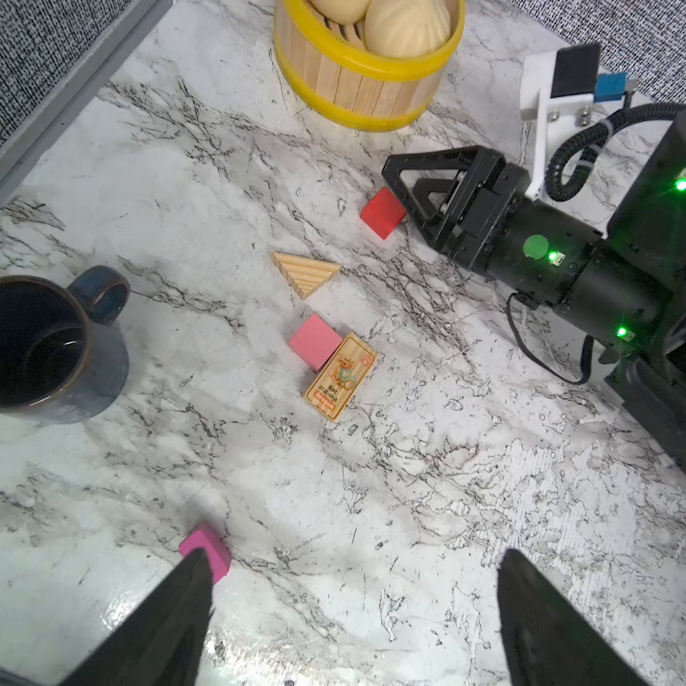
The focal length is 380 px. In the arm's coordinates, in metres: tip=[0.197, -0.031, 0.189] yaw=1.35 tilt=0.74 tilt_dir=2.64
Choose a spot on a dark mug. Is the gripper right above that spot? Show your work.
Dark mug: at (26, 344)
Where the gripper would land: (284, 495)
Gap right in the picture ≈ -0.158 m
Gap up in the picture ≈ 0.088 m
Picture right, in the arm's axes = (cos(yaw), sin(yaw)) = (cos(1.35), sin(1.35)) = (0.219, 0.976)
Picture up, in the arm's axes = (-sin(yaw), cos(yaw)) = (-0.976, 0.219)
Move = gap right · picture right + gap up · picture up = -0.158 · (0.219, 0.976) + 0.088 · (-0.976, 0.219) = (-0.120, -0.135) m
Target = tip + move = (0.197, -0.031) + (-0.120, -0.135) = (0.077, -0.166) m
Length of the move = √((-0.120)² + (-0.135)²) = 0.181 m
Lined up (within 0.02 m)? 0.181 ≥ 0.02, so no
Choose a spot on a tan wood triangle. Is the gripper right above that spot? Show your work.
Tan wood triangle: at (306, 272)
Where the gripper would land: (284, 495)
Gap right in the picture ≈ 0.011 m
Gap up in the picture ≈ 0.154 m
Picture right, in the arm's axes = (cos(yaw), sin(yaw)) = (cos(1.35), sin(1.35)) = (0.219, 0.976)
Picture up, in the arm's axes = (-sin(yaw), cos(yaw)) = (-0.976, 0.219)
Move = gap right · picture right + gap up · picture up = 0.011 · (0.219, 0.976) + 0.154 · (-0.976, 0.219) = (-0.148, 0.044) m
Target = tip + move = (0.197, -0.031) + (-0.148, 0.044) = (0.049, 0.013) m
Length of the move = √((-0.148)² + 0.044²) = 0.154 m
Lined up (within 0.02 m)? 0.154 ≥ 0.02, so no
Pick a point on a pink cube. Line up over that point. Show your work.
Pink cube: at (314, 341)
Where the gripper would land: (284, 495)
Gap right in the picture ≈ 0.018 m
Gap up in the picture ≈ 0.103 m
Picture right, in the arm's axes = (cos(yaw), sin(yaw)) = (cos(1.35), sin(1.35)) = (0.219, 0.976)
Picture up, in the arm's axes = (-sin(yaw), cos(yaw)) = (-0.976, 0.219)
Move = gap right · picture right + gap up · picture up = 0.018 · (0.219, 0.976) + 0.103 · (-0.976, 0.219) = (-0.097, 0.040) m
Target = tip + move = (0.197, -0.031) + (-0.097, 0.040) = (0.100, 0.009) m
Length of the move = √((-0.097)² + 0.040²) = 0.105 m
Lined up before moving (within 0.02 m)? 0.105 ≥ 0.02, so no
